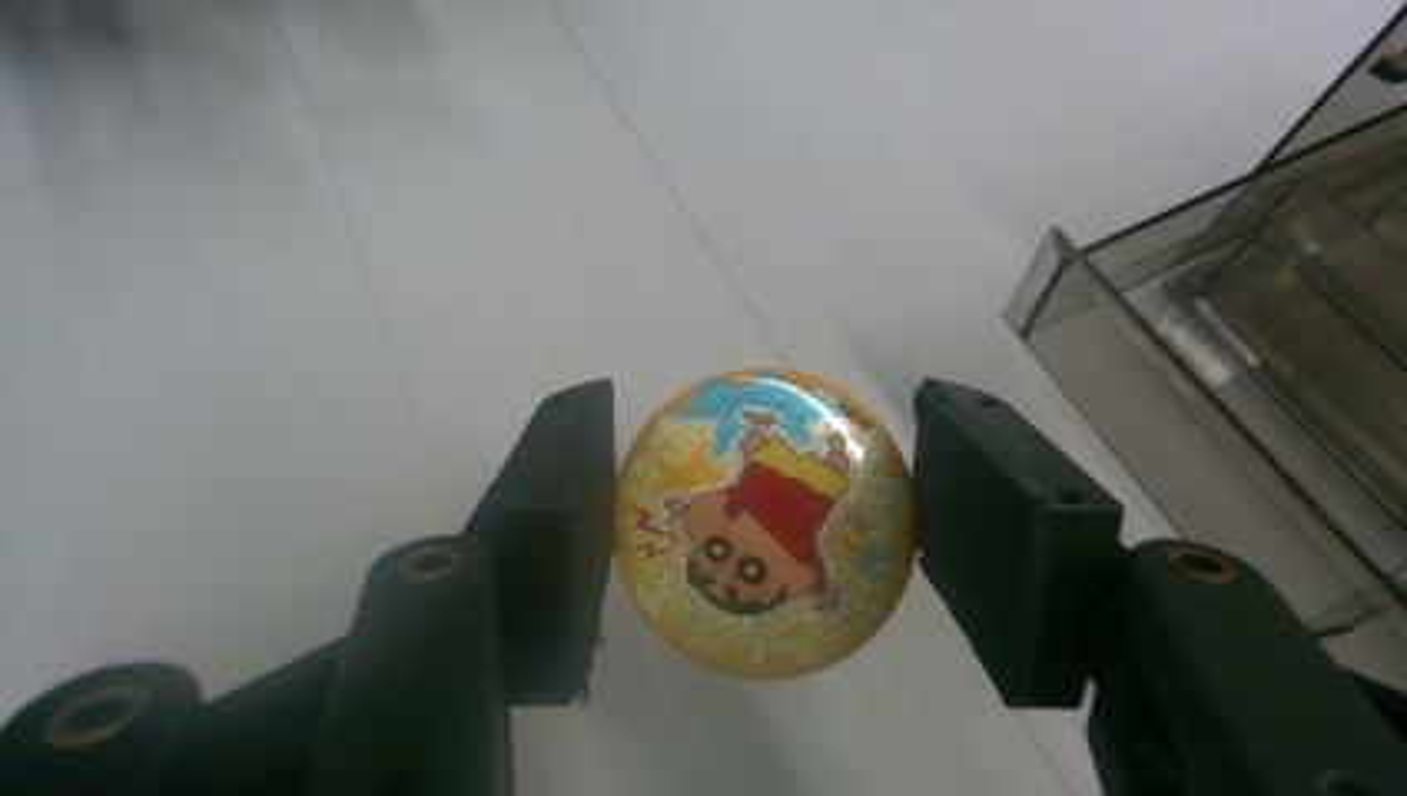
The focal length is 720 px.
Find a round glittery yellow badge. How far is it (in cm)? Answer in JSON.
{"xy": [764, 509], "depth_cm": 8.5}
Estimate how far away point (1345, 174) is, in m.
0.149
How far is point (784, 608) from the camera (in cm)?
8.3
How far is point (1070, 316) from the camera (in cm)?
14.9
